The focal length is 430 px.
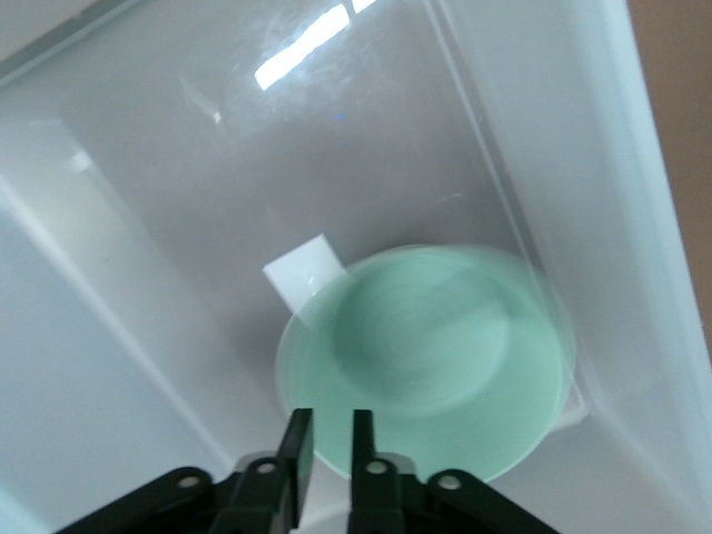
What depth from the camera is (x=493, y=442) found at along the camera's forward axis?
202 millimetres

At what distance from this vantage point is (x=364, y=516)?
0.091 meters

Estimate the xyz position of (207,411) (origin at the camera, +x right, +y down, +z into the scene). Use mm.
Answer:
(-87, 80, 247)

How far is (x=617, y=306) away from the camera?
22.6 cm

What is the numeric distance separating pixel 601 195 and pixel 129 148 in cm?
22.1

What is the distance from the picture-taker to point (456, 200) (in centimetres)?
20.4

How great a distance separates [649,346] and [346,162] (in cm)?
19.3

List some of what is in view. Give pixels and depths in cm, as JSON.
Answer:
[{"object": "bowl", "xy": [427, 355], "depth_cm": 23.0}, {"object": "white label", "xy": [303, 273], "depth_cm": 21.7}]

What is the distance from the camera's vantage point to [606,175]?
0.201 metres

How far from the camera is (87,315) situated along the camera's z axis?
0.220 m

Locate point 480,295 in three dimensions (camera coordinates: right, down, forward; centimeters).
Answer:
(6.1, 1.2, 21.8)

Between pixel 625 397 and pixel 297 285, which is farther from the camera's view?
pixel 625 397

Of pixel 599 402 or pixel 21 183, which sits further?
pixel 599 402

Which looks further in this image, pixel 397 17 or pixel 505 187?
pixel 505 187

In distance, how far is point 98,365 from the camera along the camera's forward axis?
22.1 centimetres

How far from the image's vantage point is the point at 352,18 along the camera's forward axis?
0.176 m

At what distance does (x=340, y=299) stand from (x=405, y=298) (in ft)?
0.107

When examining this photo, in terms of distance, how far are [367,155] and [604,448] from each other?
21.4cm
